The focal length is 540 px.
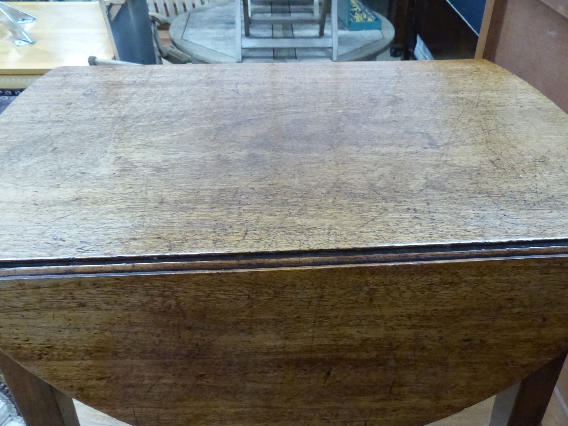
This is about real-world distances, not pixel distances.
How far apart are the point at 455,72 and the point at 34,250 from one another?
642 millimetres

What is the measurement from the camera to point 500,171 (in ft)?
1.92

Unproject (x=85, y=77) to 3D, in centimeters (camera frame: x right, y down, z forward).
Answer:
(-29, -20, 80)

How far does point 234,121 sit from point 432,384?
39 cm

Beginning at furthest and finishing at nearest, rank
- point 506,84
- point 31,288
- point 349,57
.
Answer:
1. point 349,57
2. point 506,84
3. point 31,288

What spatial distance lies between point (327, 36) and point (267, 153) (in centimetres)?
210

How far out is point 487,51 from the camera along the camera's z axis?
3.67ft

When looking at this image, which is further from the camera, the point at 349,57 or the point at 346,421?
the point at 349,57

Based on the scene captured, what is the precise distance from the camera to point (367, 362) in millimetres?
557

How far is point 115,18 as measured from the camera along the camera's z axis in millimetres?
1743

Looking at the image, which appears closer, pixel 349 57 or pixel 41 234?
pixel 41 234

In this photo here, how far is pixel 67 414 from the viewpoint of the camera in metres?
0.65

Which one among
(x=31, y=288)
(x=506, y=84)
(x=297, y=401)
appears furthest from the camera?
(x=506, y=84)

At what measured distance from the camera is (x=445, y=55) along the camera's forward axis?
2.72m

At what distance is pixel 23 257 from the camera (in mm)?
468

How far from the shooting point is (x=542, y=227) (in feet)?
1.63

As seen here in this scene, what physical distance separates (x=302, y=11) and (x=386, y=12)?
1.17 m

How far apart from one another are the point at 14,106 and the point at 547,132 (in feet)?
2.20

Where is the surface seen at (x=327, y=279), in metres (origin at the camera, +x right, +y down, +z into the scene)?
(0.04, 0.06, 0.49)

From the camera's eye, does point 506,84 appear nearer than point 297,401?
No

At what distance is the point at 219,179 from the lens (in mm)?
578

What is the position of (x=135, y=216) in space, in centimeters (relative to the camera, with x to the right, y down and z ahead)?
(-14, 0, 52)

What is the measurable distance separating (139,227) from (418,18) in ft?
10.6
